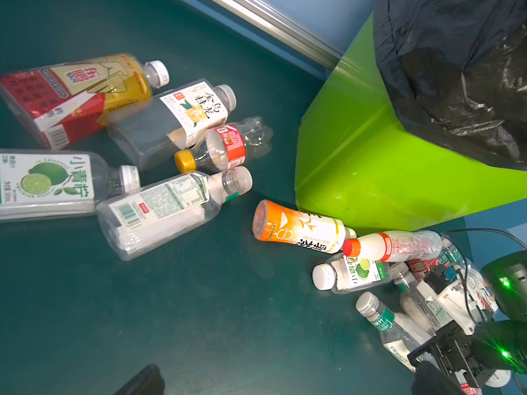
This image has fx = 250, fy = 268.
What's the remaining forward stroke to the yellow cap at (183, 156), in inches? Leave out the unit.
11.3
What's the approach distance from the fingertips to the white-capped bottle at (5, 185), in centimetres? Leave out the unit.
18.3
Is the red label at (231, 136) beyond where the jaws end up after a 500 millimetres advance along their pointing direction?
No
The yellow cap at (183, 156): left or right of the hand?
left
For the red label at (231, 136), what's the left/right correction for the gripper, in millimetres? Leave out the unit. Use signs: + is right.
-78
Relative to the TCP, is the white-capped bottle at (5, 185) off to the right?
No
